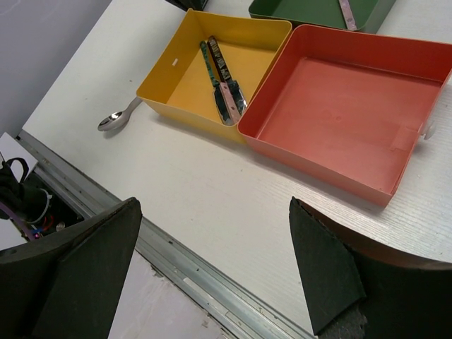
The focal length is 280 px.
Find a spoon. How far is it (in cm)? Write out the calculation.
Pixel: (118, 119)
Edge pixels: (100, 131), (138, 105)
Apparent size = sqrt((138 - 100)^2 + (131 - 105)^2) = 46 px
Actual size: about 8.5 cm
Depth = focal length * actual size / apparent size = 280 * 8.5 / 46 = 51.7 cm
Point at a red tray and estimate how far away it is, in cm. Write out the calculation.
Pixel: (341, 107)
Edge pixels: (309, 174), (374, 35)
Apparent size = sqrt((374 - 309)^2 + (174 - 35)^2) = 153 px
Actual size: about 18.8 cm
Depth = focal length * actual size / apparent size = 280 * 18.8 / 153 = 34.4 cm
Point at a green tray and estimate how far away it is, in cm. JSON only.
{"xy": [316, 12], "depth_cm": 45.2}
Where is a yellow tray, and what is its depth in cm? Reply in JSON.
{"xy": [176, 88], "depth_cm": 51.3}
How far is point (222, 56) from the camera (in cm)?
48.9
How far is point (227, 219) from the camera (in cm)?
38.9
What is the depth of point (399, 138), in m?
0.34
